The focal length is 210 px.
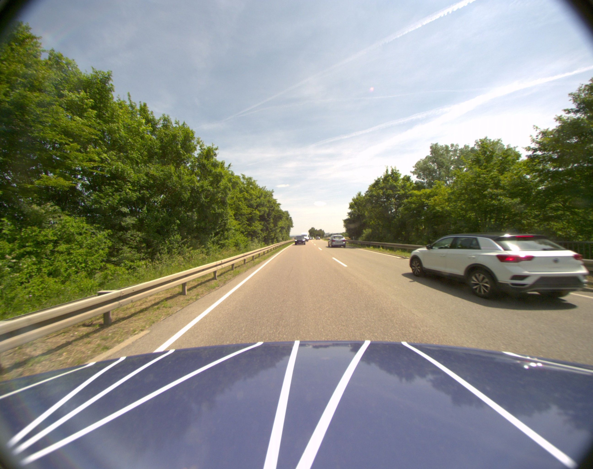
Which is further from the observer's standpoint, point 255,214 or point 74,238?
point 255,214

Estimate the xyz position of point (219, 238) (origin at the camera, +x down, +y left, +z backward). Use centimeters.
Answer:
(15, 615, -1644)

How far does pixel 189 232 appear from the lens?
12.2m

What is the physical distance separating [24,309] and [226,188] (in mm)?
8593

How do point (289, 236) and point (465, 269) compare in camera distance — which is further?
point (289, 236)

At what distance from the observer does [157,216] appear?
32.7 feet

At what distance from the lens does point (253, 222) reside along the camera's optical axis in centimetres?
2282

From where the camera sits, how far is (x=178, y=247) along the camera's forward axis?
1092cm

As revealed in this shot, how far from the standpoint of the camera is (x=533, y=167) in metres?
9.38

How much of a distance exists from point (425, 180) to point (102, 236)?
25.3 metres

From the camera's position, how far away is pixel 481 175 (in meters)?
13.3

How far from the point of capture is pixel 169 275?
841 centimetres

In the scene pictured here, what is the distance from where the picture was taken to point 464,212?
48.7 ft

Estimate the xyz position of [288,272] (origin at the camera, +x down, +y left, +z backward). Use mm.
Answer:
(1646, 415, -9679)

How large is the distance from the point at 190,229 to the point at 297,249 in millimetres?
14918

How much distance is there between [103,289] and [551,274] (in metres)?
10.3

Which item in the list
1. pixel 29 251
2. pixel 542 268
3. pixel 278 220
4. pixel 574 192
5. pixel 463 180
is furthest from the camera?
pixel 278 220

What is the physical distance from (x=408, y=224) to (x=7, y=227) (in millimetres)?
26627

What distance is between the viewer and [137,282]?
8054 mm

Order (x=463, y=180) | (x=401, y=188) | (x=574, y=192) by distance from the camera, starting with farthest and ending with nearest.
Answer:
(x=401, y=188) → (x=463, y=180) → (x=574, y=192)

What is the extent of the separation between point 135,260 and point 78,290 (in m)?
2.80

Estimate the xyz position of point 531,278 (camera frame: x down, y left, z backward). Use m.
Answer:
(0.75, -4.24, -3.78)

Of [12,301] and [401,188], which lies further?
[401,188]
